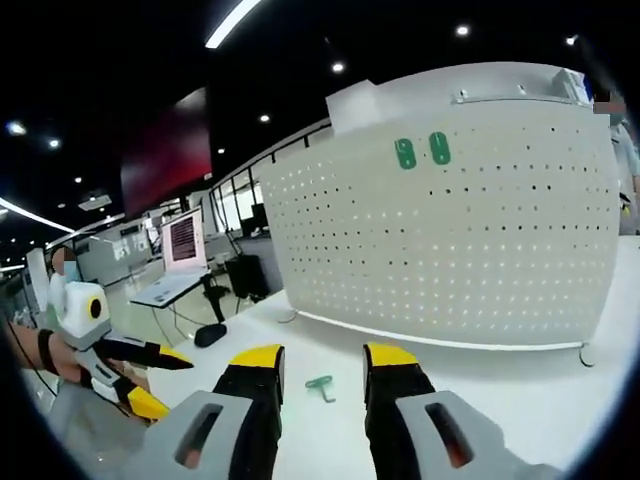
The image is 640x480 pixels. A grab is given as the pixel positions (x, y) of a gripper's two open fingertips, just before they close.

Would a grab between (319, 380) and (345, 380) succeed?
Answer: No

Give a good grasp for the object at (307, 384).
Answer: [[292, 391], [346, 376]]

